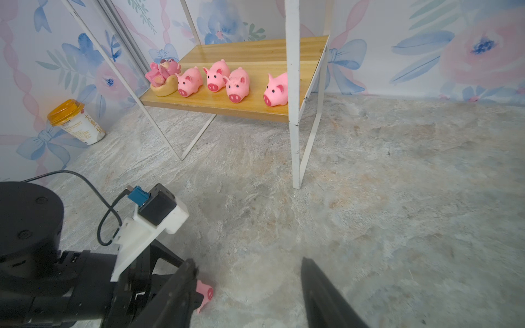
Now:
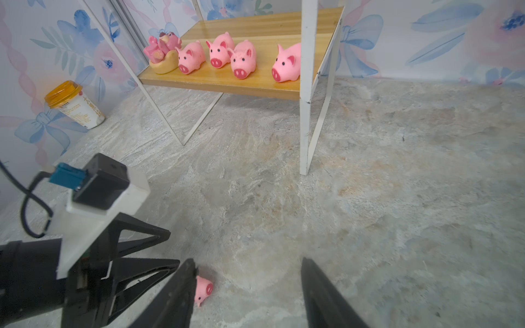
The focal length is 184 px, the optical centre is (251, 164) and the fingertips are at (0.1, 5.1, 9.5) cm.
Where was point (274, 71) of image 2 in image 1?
[265, 97]
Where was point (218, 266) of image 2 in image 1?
[215, 279]
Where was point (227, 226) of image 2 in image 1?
[224, 239]
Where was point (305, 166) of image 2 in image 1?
[297, 181]
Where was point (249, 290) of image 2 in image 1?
[246, 303]
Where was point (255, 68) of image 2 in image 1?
[248, 93]
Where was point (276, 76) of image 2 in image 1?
[267, 101]
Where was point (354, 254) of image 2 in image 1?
[345, 265]
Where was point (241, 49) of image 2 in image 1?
[236, 77]
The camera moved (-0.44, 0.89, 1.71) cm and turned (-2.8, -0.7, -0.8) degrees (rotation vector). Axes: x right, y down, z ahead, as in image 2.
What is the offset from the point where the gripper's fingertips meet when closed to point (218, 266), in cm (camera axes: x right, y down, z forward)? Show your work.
Same point in image 1: (215, 279)
Lens distortion: small
Corrected for the turn = (215, 279) rotated by (2.8, 0.7, 0.8) degrees = (217, 266)
Shift in x = 217 - 218 = -1 px, too small to triangulate
Depth: about 27.1 cm
Right of the camera: about -4.8 cm
Down from the camera: about 14.1 cm
Offset = (right, down, depth) - fingertips = (-4.8, 14.1, 27.1) - (0.1, 5.1, 9.5) = (-4.9, 9.0, 17.6) cm
Between the fingers? no
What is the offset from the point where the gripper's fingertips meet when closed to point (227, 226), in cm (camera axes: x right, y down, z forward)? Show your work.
Same point in image 1: (224, 239)
Lens distortion: small
Corrected for the turn = (224, 239) rotated by (2.8, 0.7, 0.8) degrees = (226, 228)
Shift in y = 228 - 226 = 2 px, too small to triangulate
Depth: about 30.2 cm
Right of the camera: about -3.9 cm
Down from the camera: about 9.5 cm
Offset = (right, down, depth) - fingertips = (-3.9, 9.5, 30.2) - (0.1, 5.1, 9.5) = (-4.0, 4.4, 20.7) cm
Between the fingers? no
